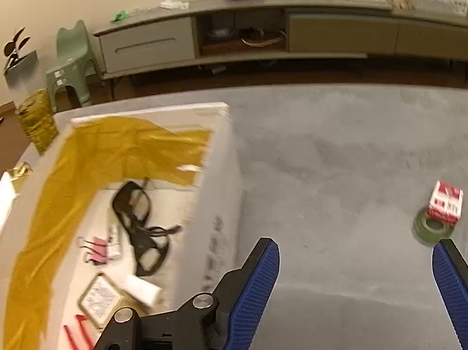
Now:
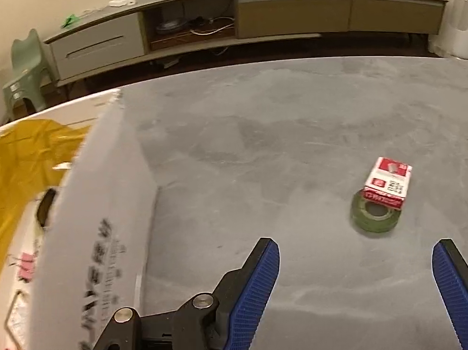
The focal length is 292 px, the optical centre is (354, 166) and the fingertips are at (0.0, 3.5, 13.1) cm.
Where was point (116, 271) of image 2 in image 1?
[221, 260]
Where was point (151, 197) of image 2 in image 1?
[239, 199]
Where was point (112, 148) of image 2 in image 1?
[224, 156]
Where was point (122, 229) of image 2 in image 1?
[226, 226]
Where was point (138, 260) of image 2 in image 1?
[231, 253]
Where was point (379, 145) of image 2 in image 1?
[435, 171]
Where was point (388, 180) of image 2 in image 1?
[446, 201]
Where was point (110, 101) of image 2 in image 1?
[221, 114]
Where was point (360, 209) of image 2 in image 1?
[423, 223]
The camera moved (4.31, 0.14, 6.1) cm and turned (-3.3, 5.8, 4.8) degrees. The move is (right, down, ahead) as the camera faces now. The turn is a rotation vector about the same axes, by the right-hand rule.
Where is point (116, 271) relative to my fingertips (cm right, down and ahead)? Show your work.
Same point in image 1: (221, 260)
Lens distortion: too large to triangulate
Depth ≈ 13.8 cm
Right of the camera ≈ -16.2 cm
Down from the camera ≈ 7.1 cm
From the fingertips = (right, down, depth) - fingertips = (-16.2, 7.1, 13.8) - (0.0, 3.5, 13.1) = (-16.2, 3.6, 0.7) cm
Between the fingers? no
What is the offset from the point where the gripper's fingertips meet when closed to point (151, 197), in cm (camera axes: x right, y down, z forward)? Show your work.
Same point in image 1: (239, 199)
Lens distortion: too large to triangulate
Depth ≈ 22.8 cm
Right of the camera ≈ -19.4 cm
Down from the camera ≈ 2.9 cm
From the fingertips = (right, down, depth) - fingertips = (-19.4, 2.9, 22.8) - (0.0, 3.5, 13.1) = (-19.4, -0.6, 9.7) cm
Between the fingers? no
